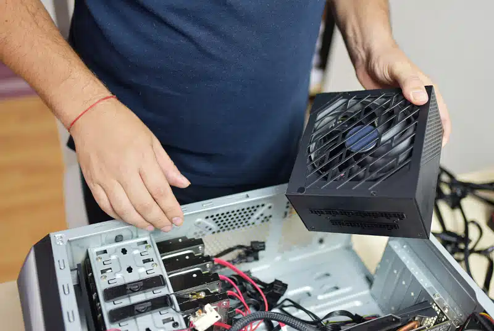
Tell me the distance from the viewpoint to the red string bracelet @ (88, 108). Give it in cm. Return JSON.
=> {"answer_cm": 76.4}
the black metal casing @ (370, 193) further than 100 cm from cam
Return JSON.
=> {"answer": false}
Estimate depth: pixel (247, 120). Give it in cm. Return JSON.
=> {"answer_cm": 95.7}
